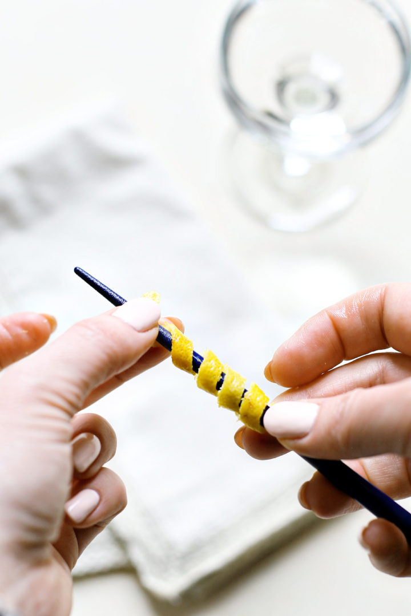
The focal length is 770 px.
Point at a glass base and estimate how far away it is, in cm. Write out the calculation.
Pixel: (292, 185)
Edge pixels: (230, 172), (357, 198)
Apparent size = sqrt((357 - 230)^2 + (198 - 172)^2) = 130 px
Physical size: about 6.8 cm
Distance = focal length * physical size / apparent size = 770 * 6.8 / 130 = 40.3 cm
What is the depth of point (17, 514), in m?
0.24
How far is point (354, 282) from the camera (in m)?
0.39
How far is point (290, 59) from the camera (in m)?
0.39
